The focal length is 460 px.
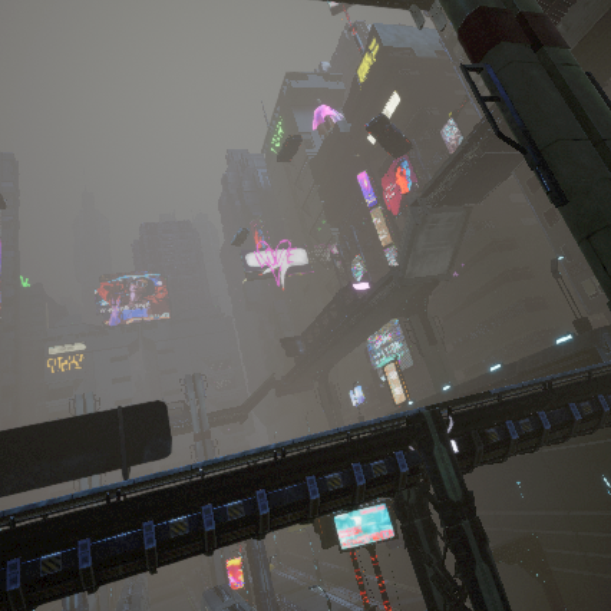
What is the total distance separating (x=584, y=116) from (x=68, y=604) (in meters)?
41.3

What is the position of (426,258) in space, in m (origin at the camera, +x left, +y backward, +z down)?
(-9.91, -37.80, -4.01)

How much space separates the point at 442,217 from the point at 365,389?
47121 millimetres

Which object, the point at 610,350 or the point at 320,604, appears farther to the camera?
the point at 320,604

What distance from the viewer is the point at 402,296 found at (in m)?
42.0

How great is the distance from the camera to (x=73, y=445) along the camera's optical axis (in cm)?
1584

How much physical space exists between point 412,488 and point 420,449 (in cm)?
156

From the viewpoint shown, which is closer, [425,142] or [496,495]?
[496,495]

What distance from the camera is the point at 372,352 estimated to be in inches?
2535

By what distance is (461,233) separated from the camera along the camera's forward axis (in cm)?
3734

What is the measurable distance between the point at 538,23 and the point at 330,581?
180 ft

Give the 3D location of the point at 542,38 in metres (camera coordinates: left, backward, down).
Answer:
(-5.08, -9.58, -5.77)

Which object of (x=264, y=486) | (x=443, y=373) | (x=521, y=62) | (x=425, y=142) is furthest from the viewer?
(x=425, y=142)

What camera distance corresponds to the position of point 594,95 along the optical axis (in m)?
9.29

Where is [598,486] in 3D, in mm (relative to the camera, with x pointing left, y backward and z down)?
(-14435, -23831, 8807)

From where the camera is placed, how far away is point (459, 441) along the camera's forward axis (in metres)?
14.0

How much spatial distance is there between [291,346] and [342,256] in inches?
630

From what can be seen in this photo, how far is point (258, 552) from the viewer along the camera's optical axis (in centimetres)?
4057

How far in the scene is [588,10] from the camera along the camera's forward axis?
1985 cm

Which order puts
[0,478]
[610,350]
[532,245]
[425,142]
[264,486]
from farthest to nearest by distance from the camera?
[425,142] > [532,245] > [610,350] > [0,478] > [264,486]

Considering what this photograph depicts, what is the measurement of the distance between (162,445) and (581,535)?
22.1 meters

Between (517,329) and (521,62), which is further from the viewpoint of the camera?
(517,329)

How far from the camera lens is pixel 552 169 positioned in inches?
329
